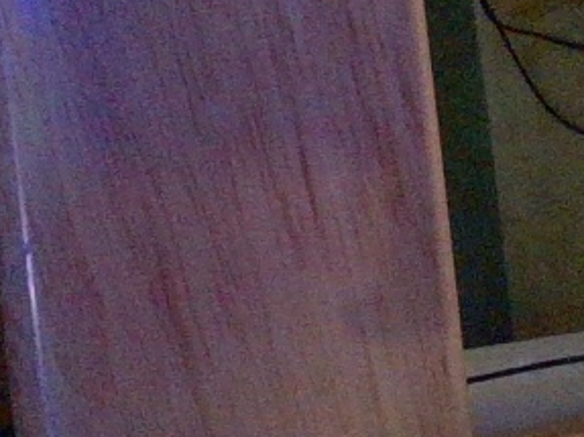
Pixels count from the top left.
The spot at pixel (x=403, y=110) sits 0.083 m from the camera.
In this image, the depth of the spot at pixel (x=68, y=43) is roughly 0.077 m.
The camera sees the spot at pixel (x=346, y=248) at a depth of 0.081 m.
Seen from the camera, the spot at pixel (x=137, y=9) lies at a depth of 0.078 m.
